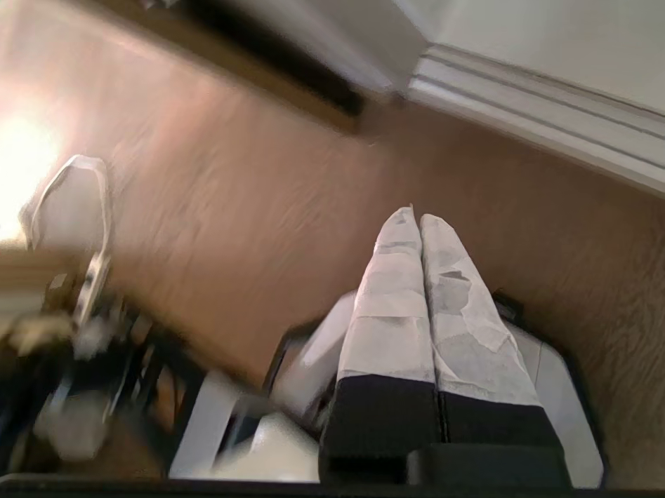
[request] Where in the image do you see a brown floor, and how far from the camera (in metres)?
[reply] [218, 186], 1.31 m
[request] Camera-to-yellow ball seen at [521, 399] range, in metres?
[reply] I can't see the yellow ball here.
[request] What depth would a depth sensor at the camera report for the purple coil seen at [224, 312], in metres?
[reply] I can't tell, because I don't see any purple coil.
